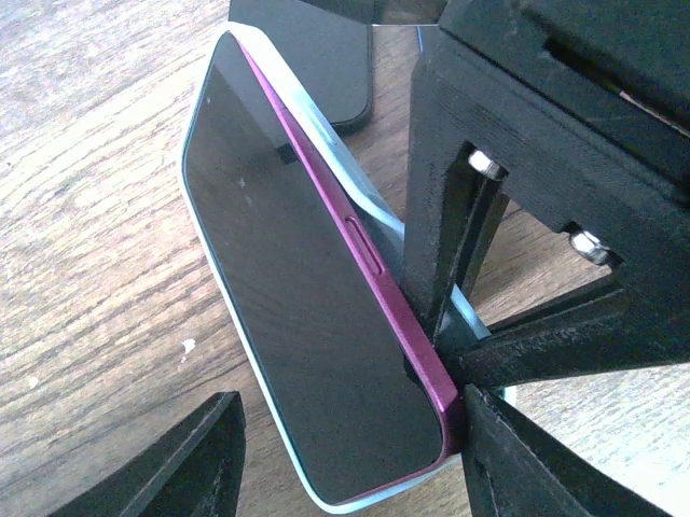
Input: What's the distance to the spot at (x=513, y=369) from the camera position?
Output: around 8.4 centimetres
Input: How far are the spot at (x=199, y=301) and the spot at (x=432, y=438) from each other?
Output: around 11.1 centimetres
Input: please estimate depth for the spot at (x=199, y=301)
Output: around 17.0 centimetres
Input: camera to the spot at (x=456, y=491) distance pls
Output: around 13.3 centimetres
